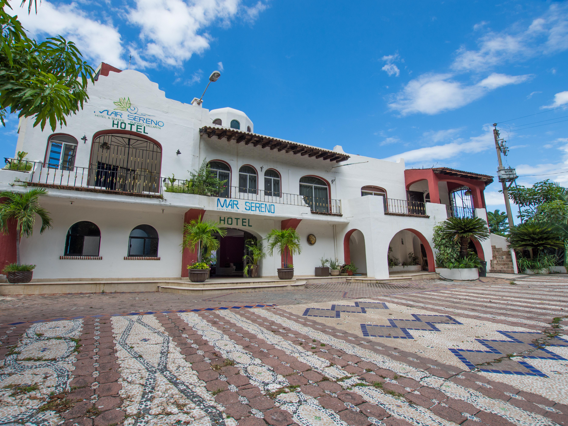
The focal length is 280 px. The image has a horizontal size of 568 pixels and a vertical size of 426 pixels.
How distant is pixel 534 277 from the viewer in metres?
12.4

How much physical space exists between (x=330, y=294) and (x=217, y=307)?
12.4 feet

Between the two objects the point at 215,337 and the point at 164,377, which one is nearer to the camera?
the point at 164,377

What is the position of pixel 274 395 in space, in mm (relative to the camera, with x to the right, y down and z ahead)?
(-79, 1473, 2259)

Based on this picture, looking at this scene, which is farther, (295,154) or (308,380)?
(295,154)

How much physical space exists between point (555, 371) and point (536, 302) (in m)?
4.67

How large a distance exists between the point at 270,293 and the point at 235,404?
692 centimetres

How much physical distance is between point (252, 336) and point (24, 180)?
28.7 ft

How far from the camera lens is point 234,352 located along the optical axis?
10.5ft

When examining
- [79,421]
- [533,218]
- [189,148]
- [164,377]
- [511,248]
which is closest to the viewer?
[79,421]

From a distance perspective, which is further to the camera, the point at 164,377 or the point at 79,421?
the point at 164,377

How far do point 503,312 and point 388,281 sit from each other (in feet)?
22.0

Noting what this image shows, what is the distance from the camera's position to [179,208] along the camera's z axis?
403 inches

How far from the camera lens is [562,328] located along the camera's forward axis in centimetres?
434

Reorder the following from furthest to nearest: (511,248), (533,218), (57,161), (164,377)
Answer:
(533,218)
(511,248)
(57,161)
(164,377)

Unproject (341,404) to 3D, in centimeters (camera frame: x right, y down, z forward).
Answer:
(44, 147, 216)

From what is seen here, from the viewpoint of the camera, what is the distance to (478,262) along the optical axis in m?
12.8

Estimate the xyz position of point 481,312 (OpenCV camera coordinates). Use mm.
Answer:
(3767, 1905, 5473)

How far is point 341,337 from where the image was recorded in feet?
12.7

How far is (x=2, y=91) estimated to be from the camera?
2.42 m

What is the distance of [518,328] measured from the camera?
4345 millimetres

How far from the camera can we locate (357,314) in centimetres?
541

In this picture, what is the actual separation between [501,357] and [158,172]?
1134 cm
